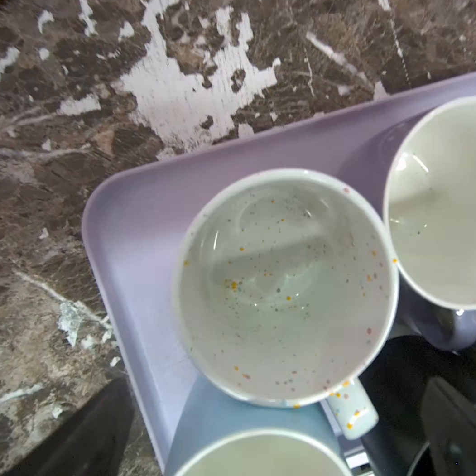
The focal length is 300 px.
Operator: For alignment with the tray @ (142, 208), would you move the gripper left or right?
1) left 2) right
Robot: 1) left
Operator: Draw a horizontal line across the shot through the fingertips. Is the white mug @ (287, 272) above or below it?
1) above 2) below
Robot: 1) above
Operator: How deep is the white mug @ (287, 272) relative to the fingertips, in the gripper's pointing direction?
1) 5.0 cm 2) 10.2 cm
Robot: 2) 10.2 cm
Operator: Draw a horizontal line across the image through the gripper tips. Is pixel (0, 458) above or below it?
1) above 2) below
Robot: 2) below
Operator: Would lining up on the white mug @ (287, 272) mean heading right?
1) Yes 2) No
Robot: 1) Yes
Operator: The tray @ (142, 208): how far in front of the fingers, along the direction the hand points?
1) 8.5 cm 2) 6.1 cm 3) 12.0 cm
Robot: 3) 12.0 cm
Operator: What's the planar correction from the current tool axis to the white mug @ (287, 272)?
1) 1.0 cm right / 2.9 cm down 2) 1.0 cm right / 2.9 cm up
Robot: 1) 1.0 cm right / 2.9 cm down
